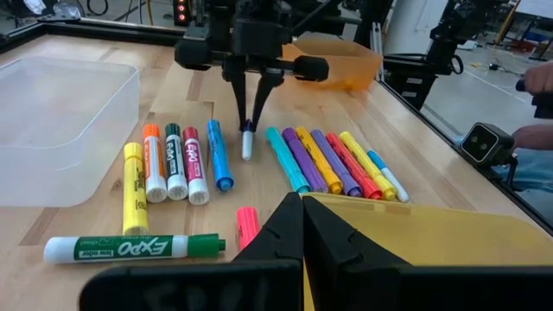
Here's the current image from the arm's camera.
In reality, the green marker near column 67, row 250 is seventeen millimetres wide.
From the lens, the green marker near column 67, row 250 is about one hundred ninety-three millimetres away.
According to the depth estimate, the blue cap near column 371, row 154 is three hundred fifty-nine millimetres from the camera.
